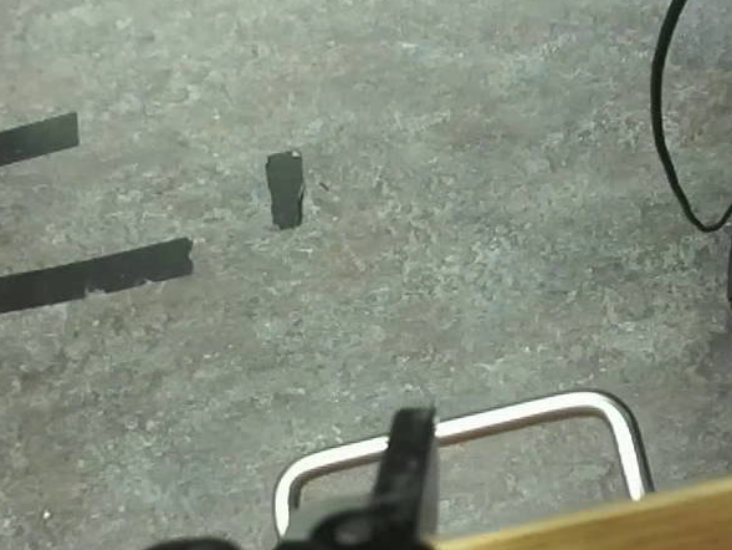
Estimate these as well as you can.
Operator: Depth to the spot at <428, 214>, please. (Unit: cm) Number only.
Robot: 107.7
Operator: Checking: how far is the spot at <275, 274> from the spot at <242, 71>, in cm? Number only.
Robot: 27.4
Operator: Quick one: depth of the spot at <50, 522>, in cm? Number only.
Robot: 115.3
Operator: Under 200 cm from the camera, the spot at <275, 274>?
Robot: Yes.
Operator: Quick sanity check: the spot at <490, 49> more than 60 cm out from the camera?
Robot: Yes.
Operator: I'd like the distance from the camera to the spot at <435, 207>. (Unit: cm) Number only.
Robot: 107.5
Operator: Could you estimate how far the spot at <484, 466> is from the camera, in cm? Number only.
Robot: 98.4
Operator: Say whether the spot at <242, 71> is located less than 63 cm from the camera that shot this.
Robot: No.
